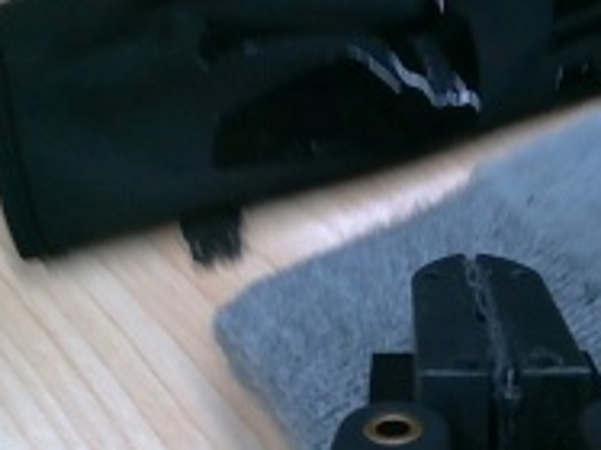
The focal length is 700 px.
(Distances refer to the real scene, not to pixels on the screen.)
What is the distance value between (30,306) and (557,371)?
129mm

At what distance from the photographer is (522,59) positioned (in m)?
0.173

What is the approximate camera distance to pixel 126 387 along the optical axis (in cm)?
15.2

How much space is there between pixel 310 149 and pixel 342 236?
0.022 meters

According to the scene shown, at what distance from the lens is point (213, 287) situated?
163 mm

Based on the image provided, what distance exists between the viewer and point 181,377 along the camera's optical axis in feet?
0.497

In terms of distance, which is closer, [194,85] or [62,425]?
[62,425]

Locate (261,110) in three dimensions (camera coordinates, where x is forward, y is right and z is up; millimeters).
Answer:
(173, -8, 27)

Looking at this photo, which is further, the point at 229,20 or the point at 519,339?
the point at 229,20

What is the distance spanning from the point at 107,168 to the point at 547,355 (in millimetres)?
124

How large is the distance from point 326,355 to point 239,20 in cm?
10.4

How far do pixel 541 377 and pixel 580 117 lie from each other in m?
0.123

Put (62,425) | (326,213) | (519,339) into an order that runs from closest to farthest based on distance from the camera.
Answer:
(519,339) → (62,425) → (326,213)

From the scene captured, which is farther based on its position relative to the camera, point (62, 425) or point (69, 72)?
point (69, 72)

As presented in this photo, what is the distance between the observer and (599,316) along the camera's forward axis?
0.121 metres

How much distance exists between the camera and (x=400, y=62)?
0.580ft

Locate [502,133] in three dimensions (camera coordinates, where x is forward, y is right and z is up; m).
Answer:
(0.176, 0.052, 0.024)

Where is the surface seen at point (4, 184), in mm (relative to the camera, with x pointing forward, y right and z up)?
(172, -66, 9)

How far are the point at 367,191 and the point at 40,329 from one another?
0.080m

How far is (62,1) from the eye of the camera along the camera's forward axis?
0.666 feet

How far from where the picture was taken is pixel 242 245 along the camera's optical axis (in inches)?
6.59

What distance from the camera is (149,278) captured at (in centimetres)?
16.6

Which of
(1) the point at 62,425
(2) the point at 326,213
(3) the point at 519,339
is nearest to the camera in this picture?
(3) the point at 519,339
